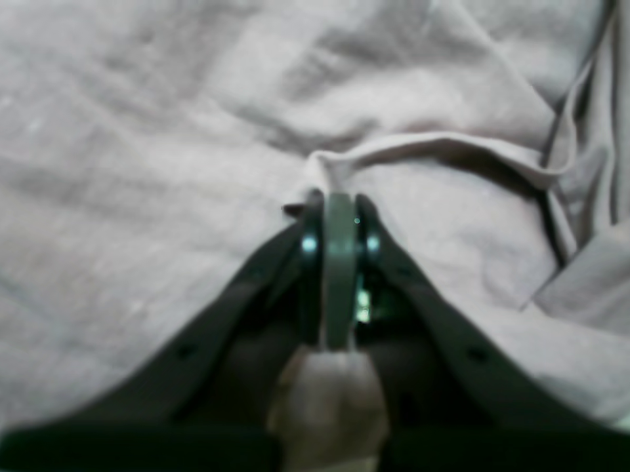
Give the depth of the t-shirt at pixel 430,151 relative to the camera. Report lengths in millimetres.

Approx. 131 millimetres

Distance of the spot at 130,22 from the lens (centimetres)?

Approx. 10.5 centimetres

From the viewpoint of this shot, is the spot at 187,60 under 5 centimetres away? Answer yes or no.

No

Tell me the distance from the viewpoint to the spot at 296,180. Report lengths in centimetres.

Approx. 12.5 centimetres

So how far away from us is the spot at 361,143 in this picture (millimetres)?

Approx. 127 millimetres

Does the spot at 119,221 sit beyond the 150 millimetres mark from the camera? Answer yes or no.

No

